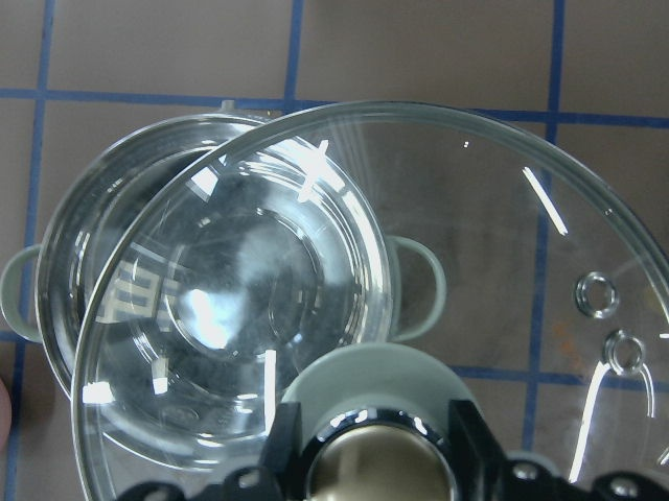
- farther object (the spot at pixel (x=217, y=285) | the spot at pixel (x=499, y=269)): spot at pixel (x=499, y=269)
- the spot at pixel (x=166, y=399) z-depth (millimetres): 229
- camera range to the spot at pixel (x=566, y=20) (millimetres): 430
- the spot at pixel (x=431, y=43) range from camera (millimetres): 437
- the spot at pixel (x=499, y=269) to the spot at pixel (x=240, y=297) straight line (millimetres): 249
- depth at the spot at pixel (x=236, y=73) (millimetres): 447
